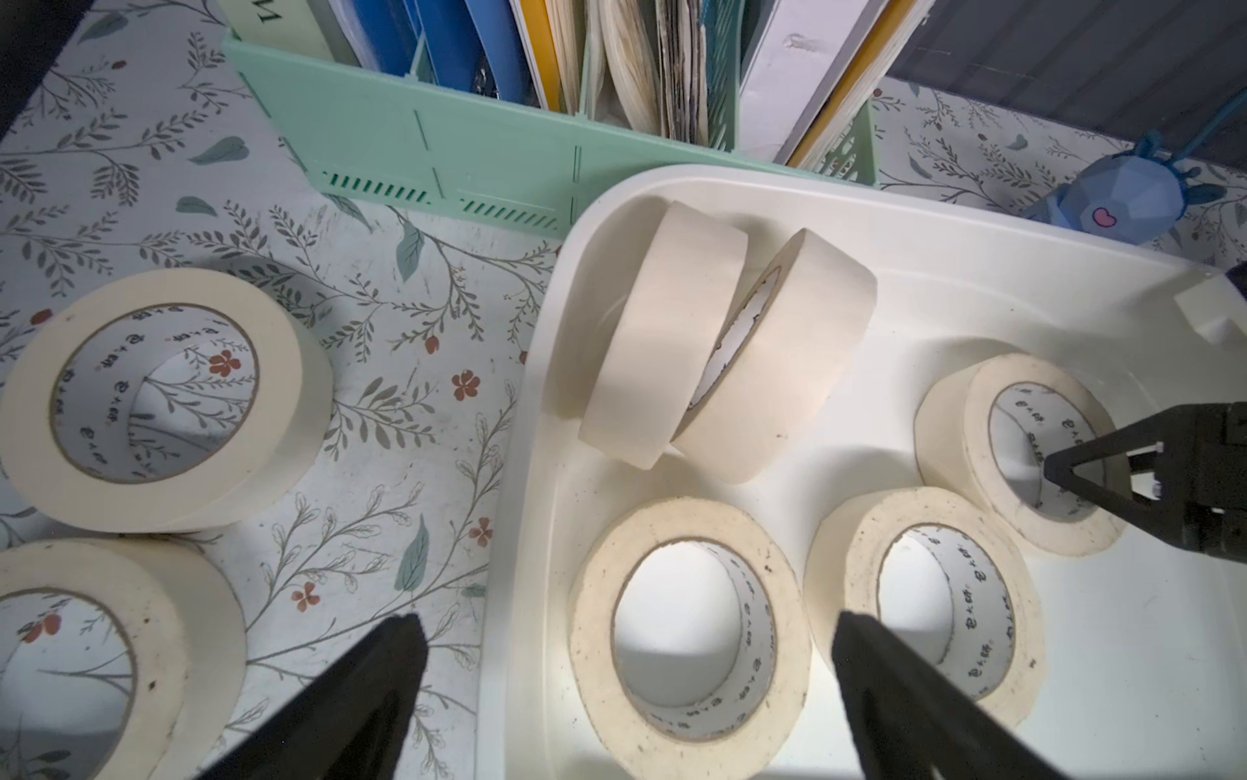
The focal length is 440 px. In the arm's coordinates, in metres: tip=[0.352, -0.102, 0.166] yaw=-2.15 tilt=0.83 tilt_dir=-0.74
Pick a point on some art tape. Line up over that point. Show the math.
Art tape: at (997, 607)
Going straight down, the gripper lands at: (581, 595)
Gap right in the picture ≈ 0.228 m
Gap up in the picture ≈ -0.010 m
Picture right, in the arm's axes = (cos(yaw), sin(yaw)) = (cos(-2.15), sin(-2.15)) = (-0.547, -0.837)
Picture up, in the arm's axes = (-sin(yaw), cos(yaw)) = (0.837, -0.547)
Move = gap right × picture right + gap up × picture up = 0.228 × (-0.547, -0.837) + (-0.010) × (0.837, -0.547) = (-0.133, -0.185) m
New position = tip + move = (0.352, -0.102) + (-0.133, -0.185) = (0.219, -0.287) m
Length of the move = √((-0.133)² + (-0.185)²) = 0.228 m
Lined up before the move (within 0.02 m)? 0.228 ≥ 0.02, so no
